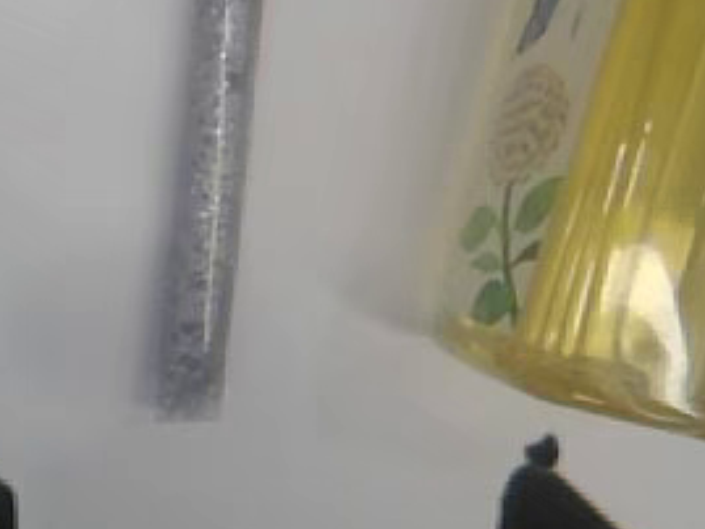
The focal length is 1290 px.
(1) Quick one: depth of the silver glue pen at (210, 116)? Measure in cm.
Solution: 25.4 centimetres
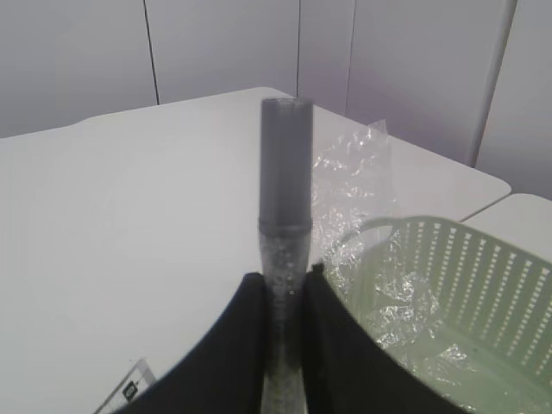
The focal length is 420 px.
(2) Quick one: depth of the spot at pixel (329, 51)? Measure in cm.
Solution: 91.2 centimetres
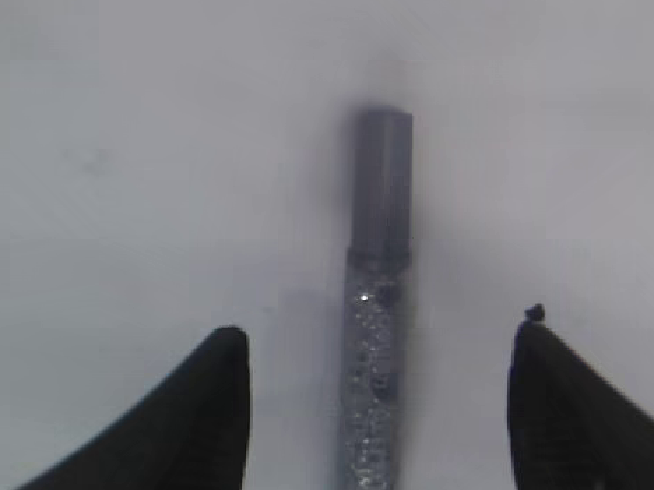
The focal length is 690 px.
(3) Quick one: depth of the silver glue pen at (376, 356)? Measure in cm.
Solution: 14.1 centimetres
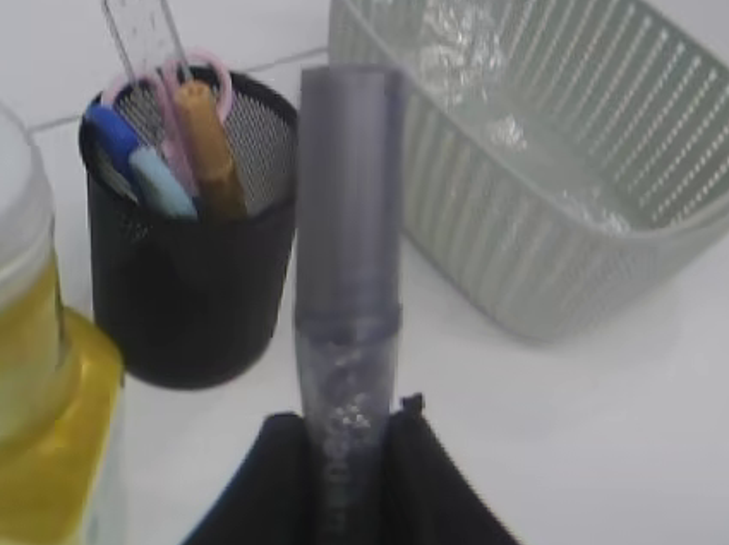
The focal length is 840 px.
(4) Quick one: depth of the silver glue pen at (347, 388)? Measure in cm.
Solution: 10.2 centimetres
